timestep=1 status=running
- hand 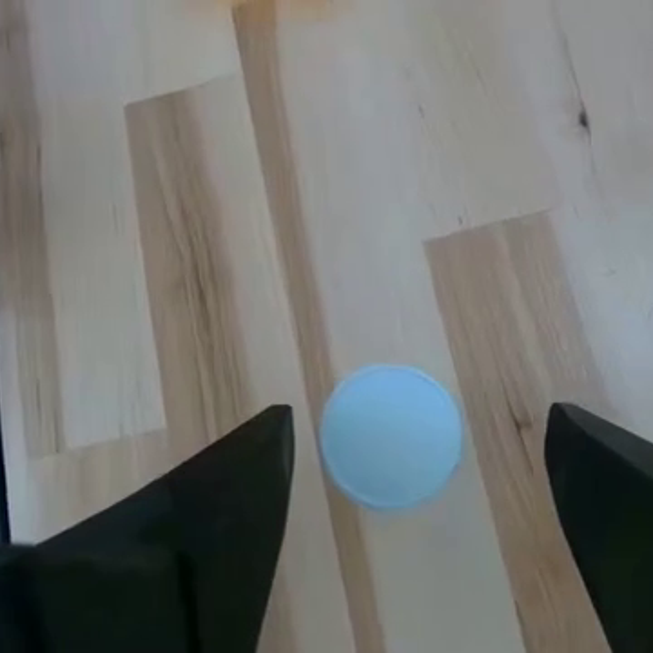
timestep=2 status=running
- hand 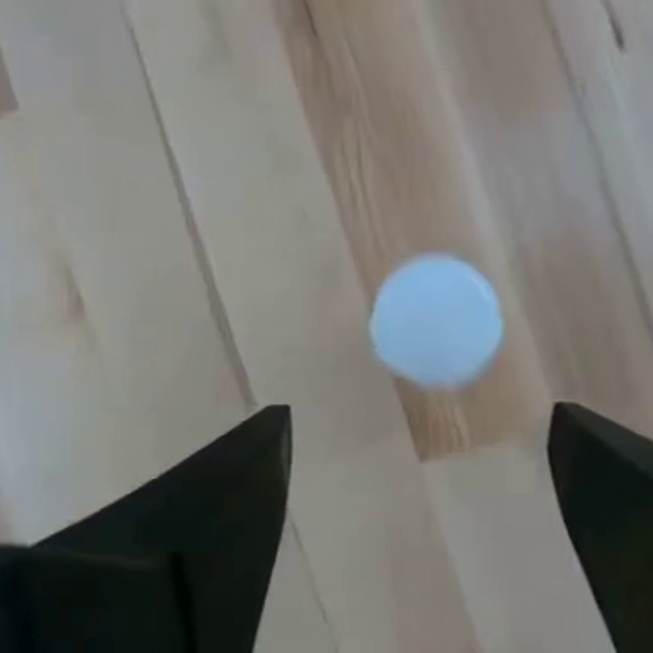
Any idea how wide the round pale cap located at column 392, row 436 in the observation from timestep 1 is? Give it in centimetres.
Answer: 2.6
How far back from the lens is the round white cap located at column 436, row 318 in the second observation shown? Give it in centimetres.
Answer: 11.8
